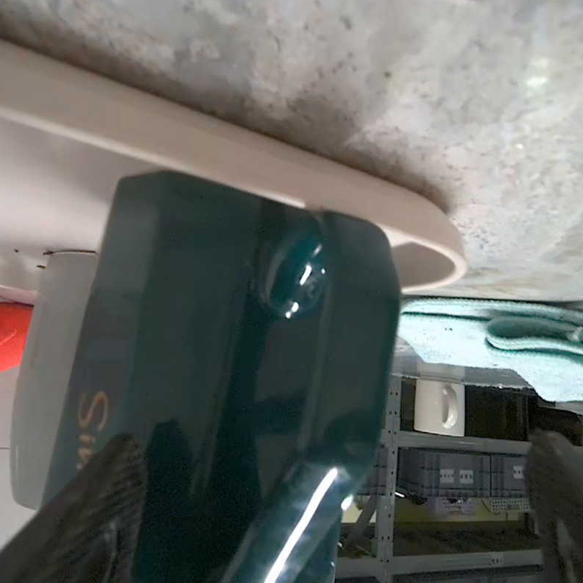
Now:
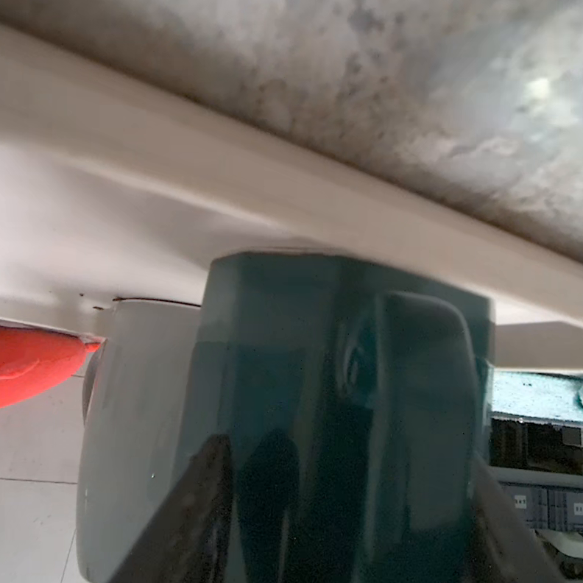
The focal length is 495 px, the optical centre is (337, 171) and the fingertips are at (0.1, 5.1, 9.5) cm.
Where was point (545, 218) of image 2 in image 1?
[303, 125]
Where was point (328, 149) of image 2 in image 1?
[84, 62]
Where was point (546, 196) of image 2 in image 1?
[283, 100]
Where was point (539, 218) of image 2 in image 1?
[300, 127]
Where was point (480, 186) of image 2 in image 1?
[228, 94]
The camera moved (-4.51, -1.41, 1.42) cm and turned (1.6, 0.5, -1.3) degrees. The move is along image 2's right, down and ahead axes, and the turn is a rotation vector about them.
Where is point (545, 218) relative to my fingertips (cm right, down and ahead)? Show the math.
In image 1: (303, 125)
Lens distortion: small
Without the rotation = (303, 125) rotated by (-1.6, -0.5, 1.3) degrees = (300, 138)
Shift in x = 300 - 545 = -245 px
Pixels from centre = 300 - 337 = -37 px
Depth = (focal length × move right - pixels from centre × move ahead) / shift = (495 × (-4.51) - (-37) × 1.42) / (-245) = (-2232.45 - (-52.54)) / (-245) = -2179.91 / (-245) = 8.9 cm
Right of the camera = (x - centre x) × depth / focal length = (545 - 337) × 8.9 / 495 = 3.7 cm
Down from the camera = (y - centre y) × depth / focal length = (218 - 171) × 8.9 / 495 = 0.8 cm
Offset = (right, down, depth) - fingertips = (3.7, 0.8, 8.9) - (0.1, 5.1, 9.5) = (3.6, -4.3, -0.6) cm
If I closed now, would that point be between the fingertips? no
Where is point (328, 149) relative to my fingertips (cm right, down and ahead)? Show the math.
In image 1: (84, 62)
Lens distortion: small
Without the rotation = (84, 62) rotated by (-1.6, -0.5, 1.3) degrees = (82, 70)
Shift in x = 82 - 328 = -246 px
Pixels from centre = 82 - 337 = -255 px
Depth = (focal length × move right - pixels from centre × move ahead) / shift = (495 × (-4.51) - (-255) × 1.42) / (-246) = (-2232.45 - (-362.1)) / (-246) = -1870.35 / (-246) = 7.6 cm
Right of the camera = (x - centre x) × depth / focal length = (328 - 337) × 7.6 / 495 = -0.1 cm
Down from the camera = (y - centre y) × depth / focal length = (149 - 171) × 7.6 / 495 = -0.3 cm
Offset = (right, down, depth) - fingertips = (-0.1, -0.3, 7.6) - (0.1, 5.1, 9.5) = (-0.2, -5.4, -1.9) cm
If I closed now, would that point be between the fingertips? no
